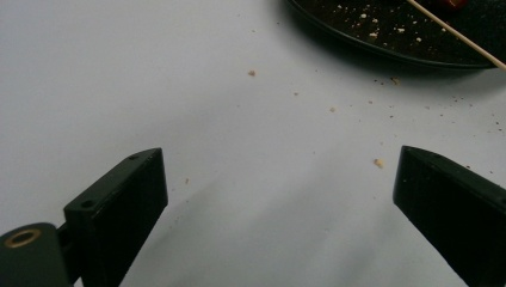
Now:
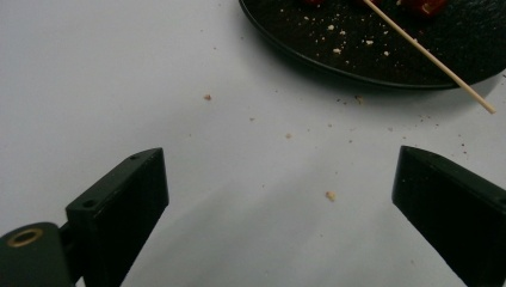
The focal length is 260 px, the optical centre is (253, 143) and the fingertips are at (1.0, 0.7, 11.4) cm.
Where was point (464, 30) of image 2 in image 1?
[489, 22]
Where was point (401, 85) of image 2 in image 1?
[440, 63]
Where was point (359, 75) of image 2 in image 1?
[398, 53]
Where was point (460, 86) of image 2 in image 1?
[496, 66]
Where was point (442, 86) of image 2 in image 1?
[479, 66]
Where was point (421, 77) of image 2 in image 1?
[457, 58]
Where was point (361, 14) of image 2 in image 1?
[389, 6]
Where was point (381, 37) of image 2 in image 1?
[411, 26]
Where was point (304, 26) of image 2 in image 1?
[339, 14]
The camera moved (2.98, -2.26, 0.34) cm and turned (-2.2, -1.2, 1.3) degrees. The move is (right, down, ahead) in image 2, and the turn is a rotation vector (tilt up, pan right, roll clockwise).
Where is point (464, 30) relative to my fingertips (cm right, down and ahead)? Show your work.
In image 1: (489, 22)
Lens distortion: small
With the camera's turn undone = (489, 22) rotated by (2.2, 1.2, -1.3) degrees = (501, 1)
Disparity in x = 501 − 464 = 37 px
Pixels from centre = 501 − 253 = 248 px
Depth = (focal length × move right − pixels from centre × move ahead) ÷ disparity = (260 × 2.98 − 248 × 0.34) ÷ 37 = (774.8 − 84.32) ÷ 37 = 690.48 ÷ 37 = 18.7 cm
Right of the camera ≈ 15.4 cm
Down from the camera ≈ -8.2 cm
Offset = (right, down, depth) − fingertips = (15.4, -8.2, 18.7) − (1.0, 0.7, 11.4) = (14.4, -8.9, 7.3) cm
Between the fingers? no
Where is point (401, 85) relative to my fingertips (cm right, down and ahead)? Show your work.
In image 1: (440, 63)
Lens distortion: small
With the camera's turn undone = (440, 63) rotated by (2.2, 1.2, -1.3) degrees = (449, 46)
Disparity in x = 449 − 401 = 48 px
Pixels from centre = 449 − 253 = 196 px
Depth = (focal length × move right − pixels from centre × move ahead) ÷ disparity = (260 × 2.98 − 196 × 0.34) ÷ 48 = (774.8 − 66.64) ÷ 48 = 708.16 ÷ 48 = 14.8 cm
Right of the camera = (x − centre x) × depth ÷ focal length = (401 − 253) × 14.8 ÷ 260 = 8.4 cm
Down from the camera = (y − centre y) × depth ÷ focal length = (85 − 143) × 14.8 ÷ 260 = -3.3 cm
Offset = (right, down, depth) − fingertips = (8.4, -3.3, 14.8) − (1.0, 0.7, 11.4) = (7.4, -4.0, 3.4) cm
Between the fingers? no
